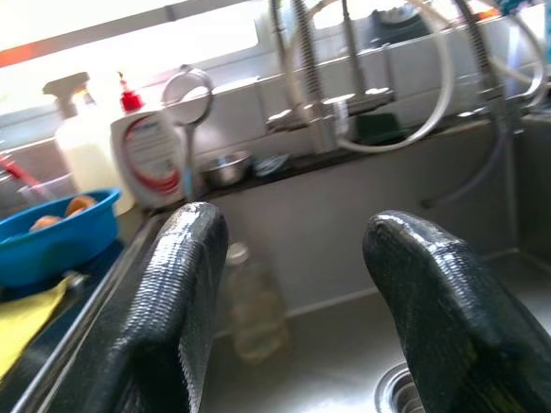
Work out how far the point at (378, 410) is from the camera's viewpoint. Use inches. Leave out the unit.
16.3

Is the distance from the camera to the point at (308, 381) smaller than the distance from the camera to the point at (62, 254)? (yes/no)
No.

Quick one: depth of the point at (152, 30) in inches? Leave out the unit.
21.4

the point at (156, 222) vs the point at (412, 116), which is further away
point at (412, 116)

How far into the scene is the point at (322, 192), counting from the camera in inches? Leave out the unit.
21.3

